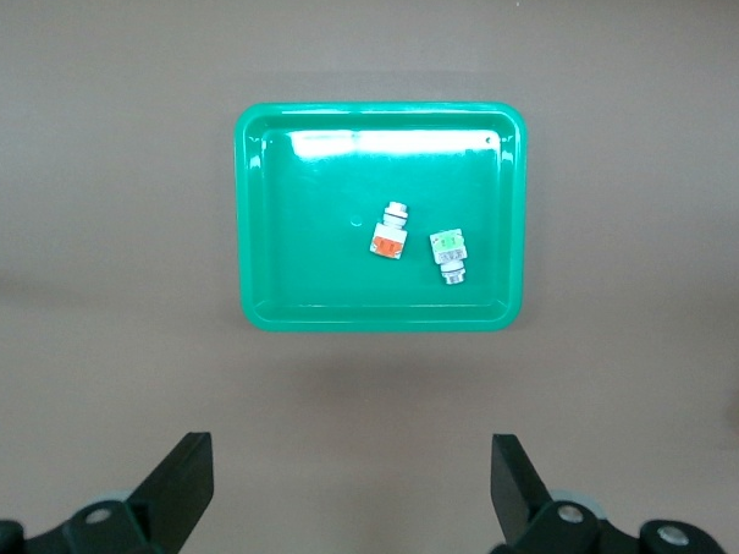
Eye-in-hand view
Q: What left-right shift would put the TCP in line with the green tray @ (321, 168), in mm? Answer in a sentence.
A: The off-center distance of the green tray from the gripper centerline is 64 millimeters to the left.
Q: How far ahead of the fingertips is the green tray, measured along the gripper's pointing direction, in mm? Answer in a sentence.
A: The axial distance from the jaws to the green tray is 414 millimeters.
